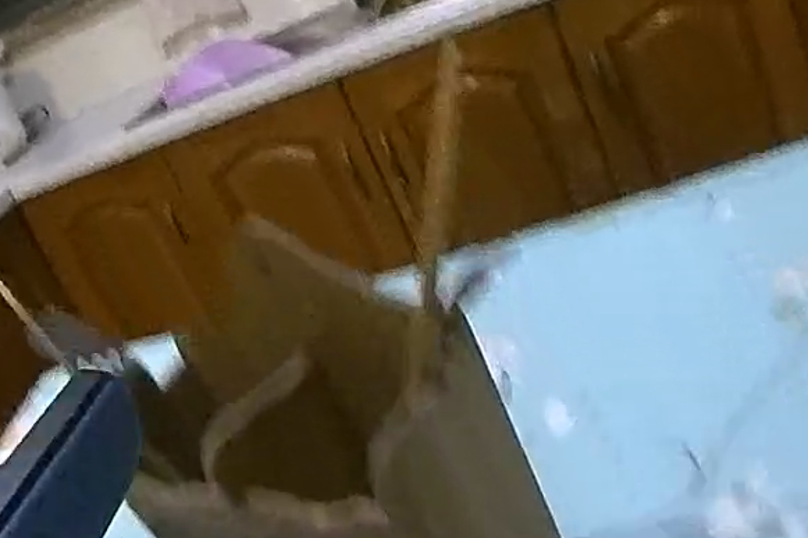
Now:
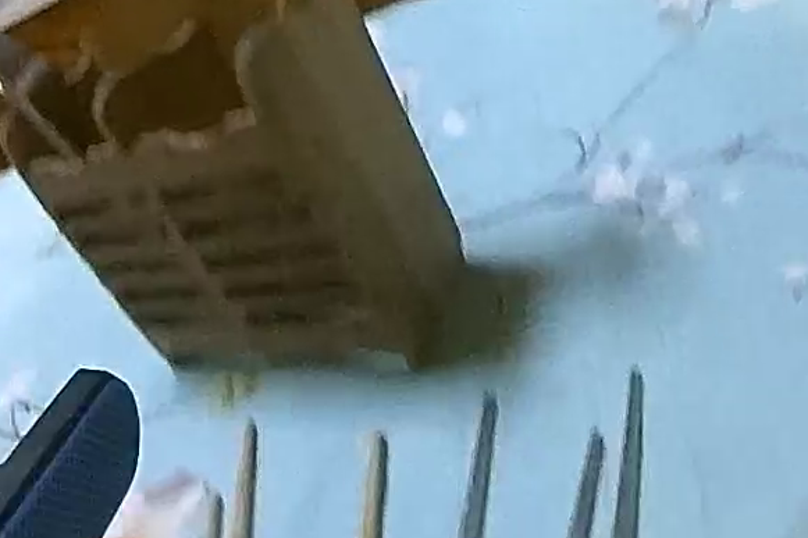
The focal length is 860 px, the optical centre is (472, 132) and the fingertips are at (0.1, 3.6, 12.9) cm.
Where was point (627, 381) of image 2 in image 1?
out of view
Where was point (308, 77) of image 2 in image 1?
[444, 471]
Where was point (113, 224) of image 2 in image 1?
out of view
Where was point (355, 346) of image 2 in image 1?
out of view
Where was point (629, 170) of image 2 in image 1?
[746, 504]
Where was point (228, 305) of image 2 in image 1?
out of view
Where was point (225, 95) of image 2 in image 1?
[350, 471]
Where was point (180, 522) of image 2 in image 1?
out of view
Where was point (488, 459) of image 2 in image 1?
out of view
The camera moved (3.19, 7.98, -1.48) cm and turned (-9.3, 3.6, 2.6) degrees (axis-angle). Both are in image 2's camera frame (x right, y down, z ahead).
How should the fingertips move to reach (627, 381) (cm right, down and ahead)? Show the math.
Same point in image 1: out of view, so can't triangulate
Depth ~ 26.9 cm
Right of the camera ~ 5.1 cm
Down from the camera ~ 8.1 cm
Offset = (right, down, depth) - fingertips = (5.1, 8.1, 26.9) - (0.1, 3.6, 12.9) = (5.0, 4.5, 14.0) cm
Between the fingers? no
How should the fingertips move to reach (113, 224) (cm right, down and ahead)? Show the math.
Same point in image 1: out of view, so can't triangulate
Depth ~ 32.1 cm
Right of the camera ~ -14.4 cm
Down from the camera ~ 3.7 cm
Offset = (right, down, depth) - fingertips = (-14.4, 3.7, 32.1) - (0.1, 3.6, 12.9) = (-14.5, 0.1, 19.2) cm
Between the fingers? no
